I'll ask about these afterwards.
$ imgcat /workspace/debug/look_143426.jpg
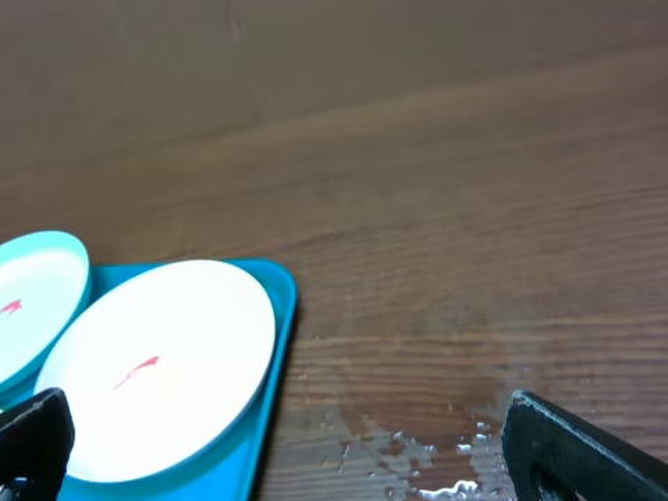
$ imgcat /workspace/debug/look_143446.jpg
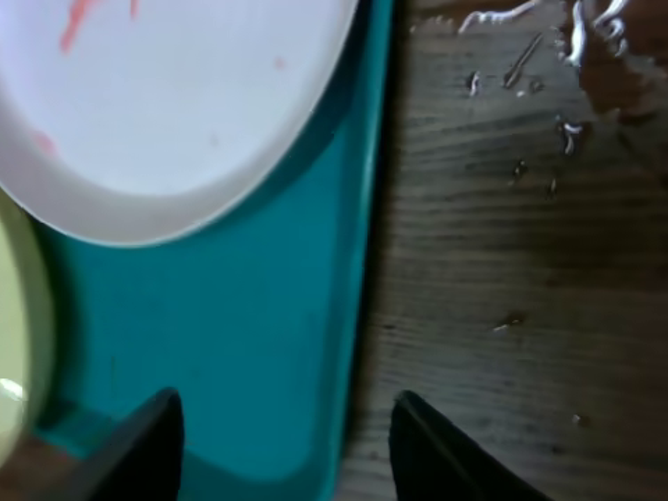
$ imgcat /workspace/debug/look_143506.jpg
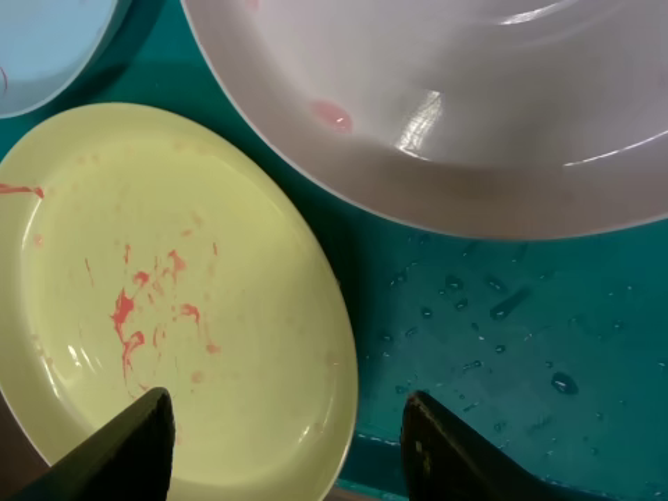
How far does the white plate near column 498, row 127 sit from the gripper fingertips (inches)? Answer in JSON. {"result_in": 3.9}
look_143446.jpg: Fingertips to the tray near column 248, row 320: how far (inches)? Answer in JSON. {"result_in": 2.7}
